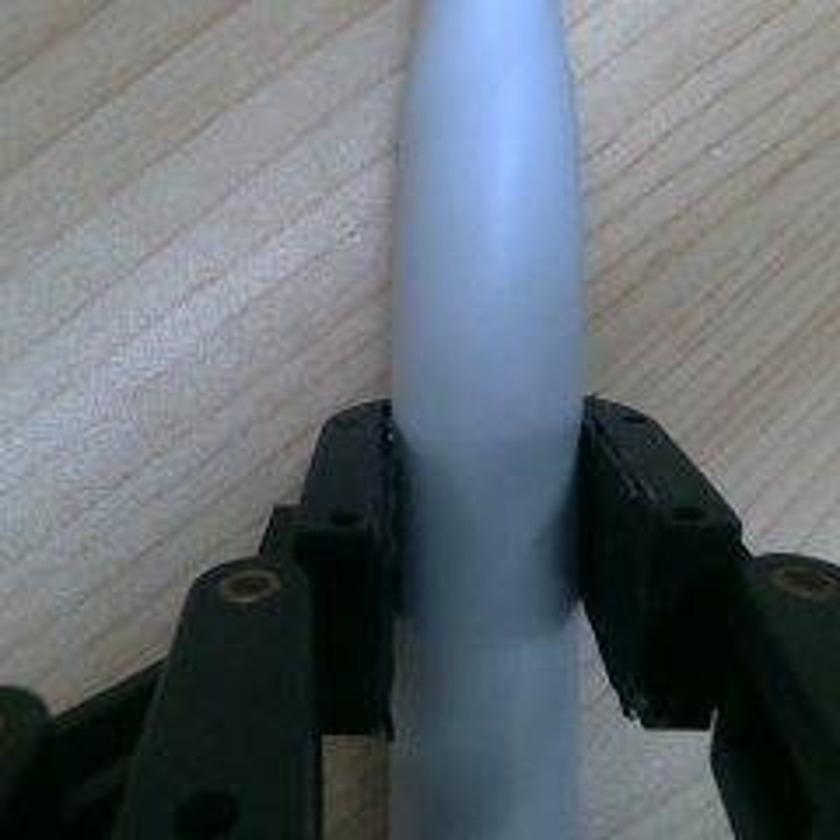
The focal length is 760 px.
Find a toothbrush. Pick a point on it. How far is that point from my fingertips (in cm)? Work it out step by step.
Where the fingertips would meet: pixel (471, 470), depth ≈ 11.4 cm
Toothbrush: pixel (484, 330), depth ≈ 8.4 cm
Ahead = object depth − fingertip depth = 8.4 − 11.4 = -3.0 cm
Right of the fingertips ≈ -0.1 cm
Down from the fingertips ≈ -1.7 cm
Distance = √(ahead² + right² + down²) = √((-3.0)² + (-0.1)² + (-1.7)²) = 3.4 cm
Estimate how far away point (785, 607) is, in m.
0.065
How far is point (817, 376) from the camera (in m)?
0.118
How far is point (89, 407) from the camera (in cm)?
10.8
